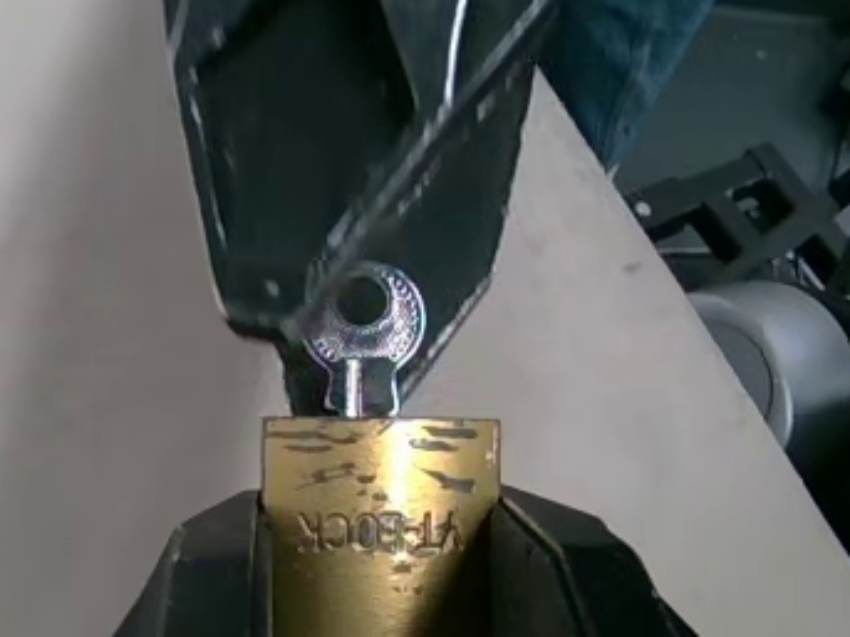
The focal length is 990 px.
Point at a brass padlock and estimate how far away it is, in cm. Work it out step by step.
Pixel: (377, 501)
Opposite edges: (273, 535), (481, 535)
Size in the image = 481 - 273 = 208 px
Real size ≈ 2.0 cm
Depth = focal length · real size / size in the image = 990 · 2.0 / 208 = 9.5 cm
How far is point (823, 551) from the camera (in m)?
0.21
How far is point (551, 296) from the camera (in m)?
0.23
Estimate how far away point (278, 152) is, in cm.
8.5
